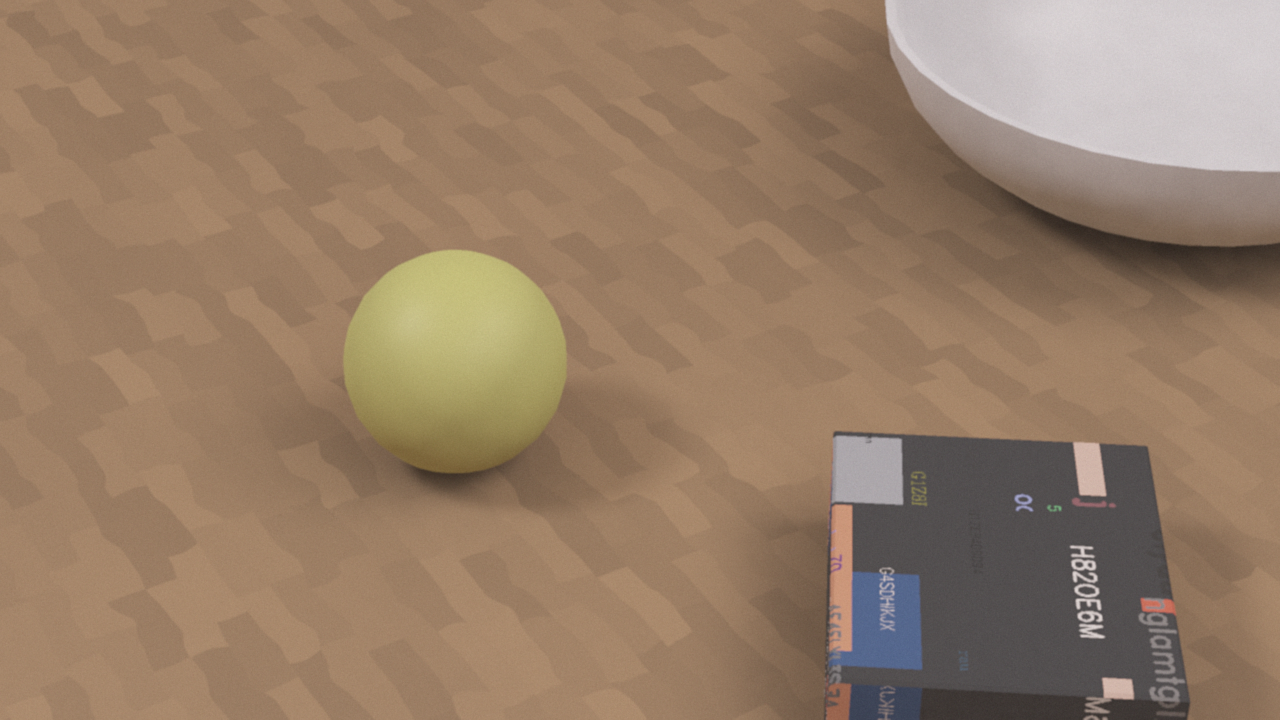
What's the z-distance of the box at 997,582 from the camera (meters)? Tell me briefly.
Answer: About 0.539 metres.
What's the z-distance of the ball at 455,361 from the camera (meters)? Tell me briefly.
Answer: About 0.583 metres.
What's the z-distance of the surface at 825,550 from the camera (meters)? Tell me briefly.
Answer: About 0.594 metres.
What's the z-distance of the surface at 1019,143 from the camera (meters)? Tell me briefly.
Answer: About 0.670 metres.
